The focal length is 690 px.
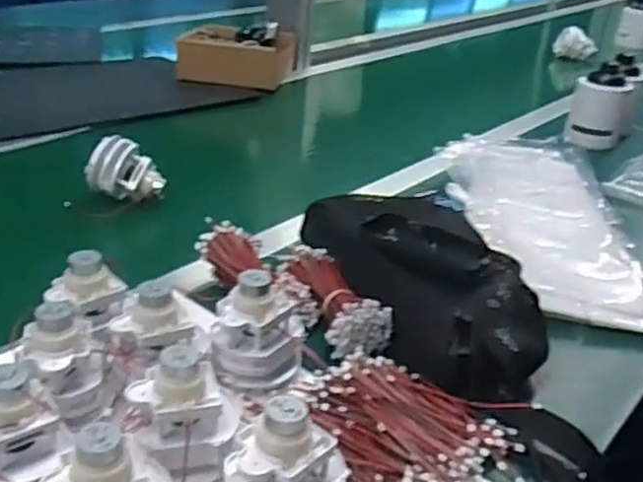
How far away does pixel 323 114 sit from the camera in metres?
2.83

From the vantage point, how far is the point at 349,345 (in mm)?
563

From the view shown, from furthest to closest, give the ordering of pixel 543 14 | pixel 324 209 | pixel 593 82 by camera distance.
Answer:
pixel 543 14 > pixel 593 82 > pixel 324 209

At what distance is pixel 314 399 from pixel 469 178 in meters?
0.49

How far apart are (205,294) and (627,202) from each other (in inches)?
22.28

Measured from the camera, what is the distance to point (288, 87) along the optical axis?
1.43 m

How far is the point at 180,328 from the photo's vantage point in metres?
0.49

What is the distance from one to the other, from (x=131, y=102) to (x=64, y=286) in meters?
0.78

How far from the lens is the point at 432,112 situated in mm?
2676

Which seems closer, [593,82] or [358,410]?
[358,410]

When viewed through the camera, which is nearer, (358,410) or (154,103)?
(358,410)

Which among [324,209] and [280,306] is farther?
[324,209]

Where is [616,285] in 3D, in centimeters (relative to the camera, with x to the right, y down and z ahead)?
(28.4, 4.3, 70.1)

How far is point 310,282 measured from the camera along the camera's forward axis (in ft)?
2.00

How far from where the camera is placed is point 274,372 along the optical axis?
514 mm

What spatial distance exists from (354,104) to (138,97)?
1.58 m

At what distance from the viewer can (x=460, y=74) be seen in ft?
8.73

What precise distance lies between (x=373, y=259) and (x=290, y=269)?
0.246ft

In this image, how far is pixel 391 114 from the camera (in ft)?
8.87

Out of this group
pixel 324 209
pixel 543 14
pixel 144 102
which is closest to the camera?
pixel 324 209

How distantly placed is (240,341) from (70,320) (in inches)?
4.97

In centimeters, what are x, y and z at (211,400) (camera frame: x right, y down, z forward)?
(-6.8, 9.9, 42.4)

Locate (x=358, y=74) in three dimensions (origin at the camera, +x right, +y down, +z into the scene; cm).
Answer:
(14.0, -64.5, 270.7)
